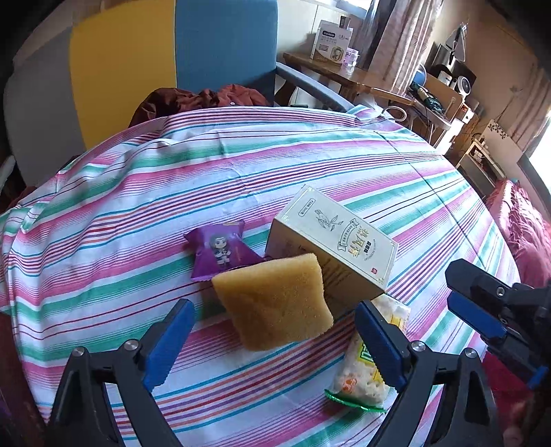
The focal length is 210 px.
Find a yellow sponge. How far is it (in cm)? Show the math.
Location: (274, 301)
Edges: (230, 314), (323, 291)
Size in the image = √((323 - 230)² + (314 - 291)²) = 96 px
True size ≈ 5.8 cm
Depth = focal length · true size / size in the image = 210 · 5.8 / 96 = 12.7 cm
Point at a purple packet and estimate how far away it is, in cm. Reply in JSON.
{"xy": [219, 246], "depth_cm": 15.1}
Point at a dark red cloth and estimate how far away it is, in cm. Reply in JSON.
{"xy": [163, 101], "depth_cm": 35.0}
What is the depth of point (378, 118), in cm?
44.0
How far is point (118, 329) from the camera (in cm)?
12.7
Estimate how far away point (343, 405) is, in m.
0.123
